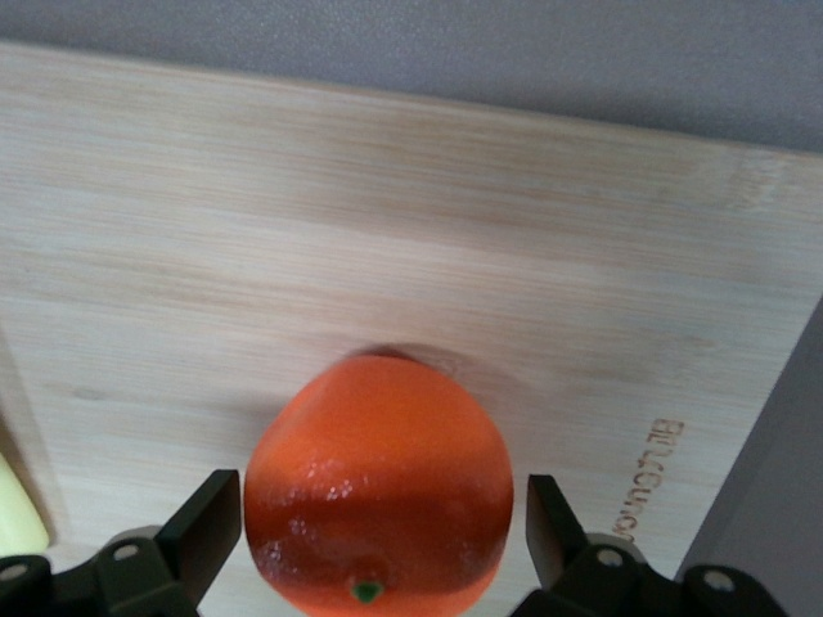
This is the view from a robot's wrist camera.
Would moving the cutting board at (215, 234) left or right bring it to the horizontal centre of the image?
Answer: right
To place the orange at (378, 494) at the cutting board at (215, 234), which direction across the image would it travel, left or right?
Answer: left
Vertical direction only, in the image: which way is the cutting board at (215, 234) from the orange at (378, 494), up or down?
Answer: up
